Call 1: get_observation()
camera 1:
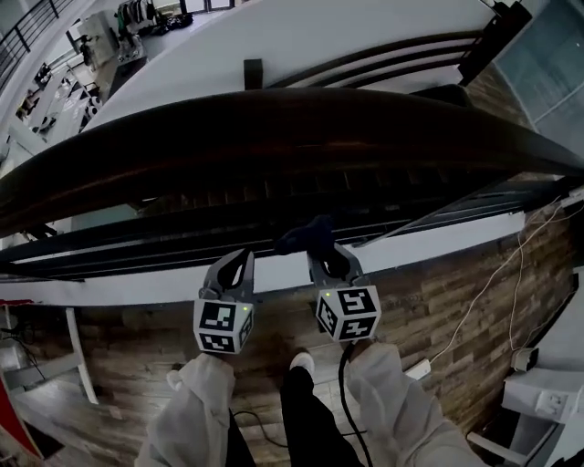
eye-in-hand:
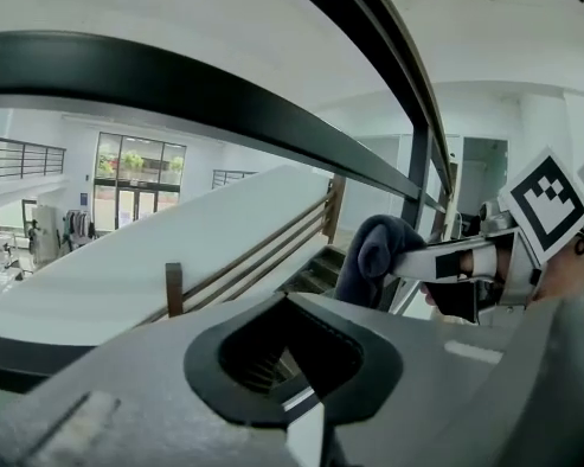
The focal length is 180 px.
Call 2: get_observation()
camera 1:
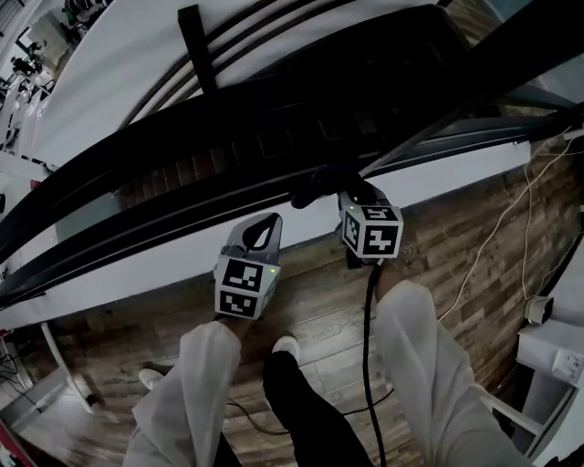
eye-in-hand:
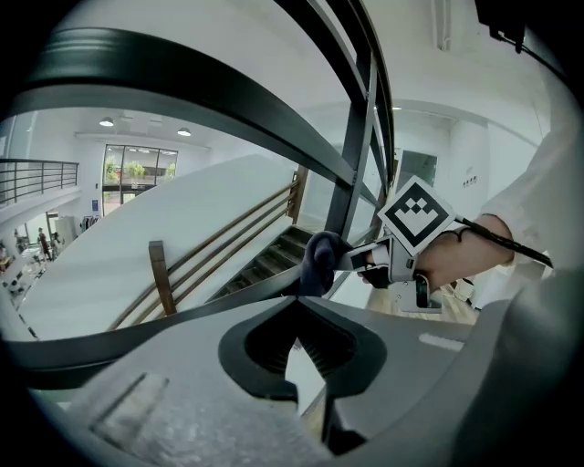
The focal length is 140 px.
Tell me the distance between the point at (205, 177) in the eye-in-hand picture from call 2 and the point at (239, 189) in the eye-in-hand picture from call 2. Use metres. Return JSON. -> {"result_m": 0.43}
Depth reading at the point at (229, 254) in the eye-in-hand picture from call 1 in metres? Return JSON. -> {"result_m": 1.72}
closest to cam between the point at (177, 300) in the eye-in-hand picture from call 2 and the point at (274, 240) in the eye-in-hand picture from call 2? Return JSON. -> {"result": "point at (177, 300) in the eye-in-hand picture from call 2"}
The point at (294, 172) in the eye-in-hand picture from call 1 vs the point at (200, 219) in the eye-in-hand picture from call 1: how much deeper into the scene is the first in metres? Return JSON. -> {"result_m": 0.51}
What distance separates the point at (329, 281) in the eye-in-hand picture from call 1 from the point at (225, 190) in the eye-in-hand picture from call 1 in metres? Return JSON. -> {"result_m": 1.57}
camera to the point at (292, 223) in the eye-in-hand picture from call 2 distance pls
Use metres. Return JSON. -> {"result_m": 2.48}
